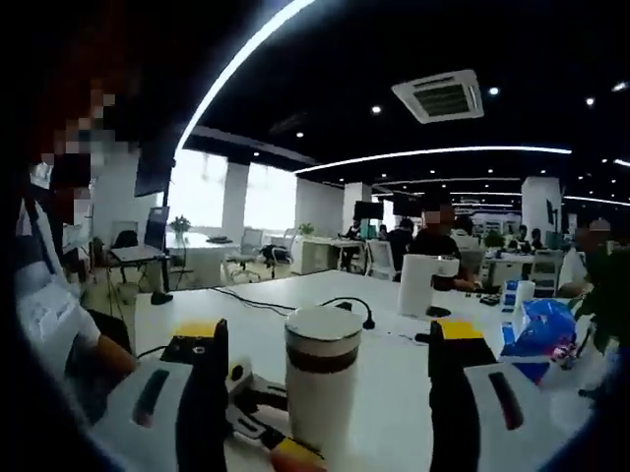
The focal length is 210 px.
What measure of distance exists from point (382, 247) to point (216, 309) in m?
2.25

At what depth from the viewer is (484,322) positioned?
508mm

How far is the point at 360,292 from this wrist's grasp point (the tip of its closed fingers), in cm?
85.6

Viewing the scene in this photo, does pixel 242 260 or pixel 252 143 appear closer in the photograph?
pixel 242 260

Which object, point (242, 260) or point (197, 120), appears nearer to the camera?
point (197, 120)

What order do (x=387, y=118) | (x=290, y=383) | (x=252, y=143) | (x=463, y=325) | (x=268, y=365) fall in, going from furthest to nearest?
(x=252, y=143) → (x=387, y=118) → (x=268, y=365) → (x=290, y=383) → (x=463, y=325)

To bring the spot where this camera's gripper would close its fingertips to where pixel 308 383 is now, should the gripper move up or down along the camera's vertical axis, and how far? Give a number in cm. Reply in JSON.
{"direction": "down", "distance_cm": 6.4}

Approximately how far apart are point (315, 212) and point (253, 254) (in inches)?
124.46

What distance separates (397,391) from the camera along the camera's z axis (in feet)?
0.91

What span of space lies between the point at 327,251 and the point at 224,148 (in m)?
3.56

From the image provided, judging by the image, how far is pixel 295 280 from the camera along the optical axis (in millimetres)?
1089

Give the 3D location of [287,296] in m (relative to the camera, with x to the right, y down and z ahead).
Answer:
(-0.157, 0.282, 0.822)

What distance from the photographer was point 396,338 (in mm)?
490

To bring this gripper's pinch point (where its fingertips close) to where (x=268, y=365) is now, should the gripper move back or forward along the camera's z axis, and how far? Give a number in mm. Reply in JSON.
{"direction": "forward", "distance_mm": 224}

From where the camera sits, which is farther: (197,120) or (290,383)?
(197,120)

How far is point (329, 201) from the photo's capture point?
6531 millimetres

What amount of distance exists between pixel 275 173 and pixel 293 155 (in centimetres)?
103.3

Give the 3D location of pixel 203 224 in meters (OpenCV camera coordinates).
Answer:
(-2.855, -0.096, 4.245)

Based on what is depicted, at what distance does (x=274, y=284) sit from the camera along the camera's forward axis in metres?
0.97

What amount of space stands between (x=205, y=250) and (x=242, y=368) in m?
2.30

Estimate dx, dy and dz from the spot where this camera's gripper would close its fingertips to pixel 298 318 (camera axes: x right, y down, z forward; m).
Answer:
(-0.032, 0.014, 0.023)

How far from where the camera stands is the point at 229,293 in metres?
0.75

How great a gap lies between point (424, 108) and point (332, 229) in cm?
474.2

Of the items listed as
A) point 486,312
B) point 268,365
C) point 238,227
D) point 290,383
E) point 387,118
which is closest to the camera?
point 290,383

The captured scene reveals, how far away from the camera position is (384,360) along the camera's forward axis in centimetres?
39.2

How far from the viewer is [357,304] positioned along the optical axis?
0.77 m

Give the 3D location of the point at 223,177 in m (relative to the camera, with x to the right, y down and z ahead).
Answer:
(-2.554, -1.291, 4.660)
